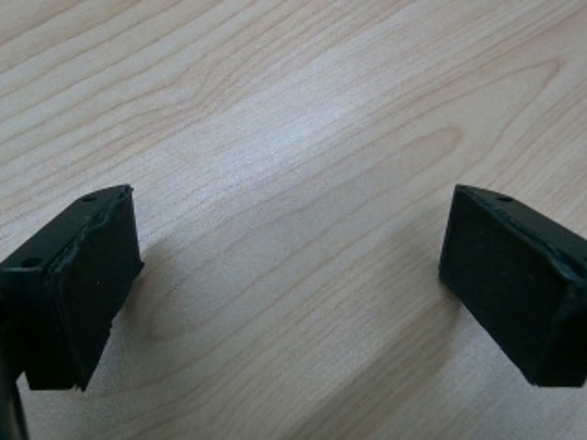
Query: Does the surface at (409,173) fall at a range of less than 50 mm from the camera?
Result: No
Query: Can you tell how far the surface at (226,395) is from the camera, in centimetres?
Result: 8.8
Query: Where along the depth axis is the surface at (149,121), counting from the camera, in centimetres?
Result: 11.7
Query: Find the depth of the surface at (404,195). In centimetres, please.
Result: 11.3
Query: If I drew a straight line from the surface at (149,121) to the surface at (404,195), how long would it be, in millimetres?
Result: 78
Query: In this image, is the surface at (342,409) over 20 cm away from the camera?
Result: No
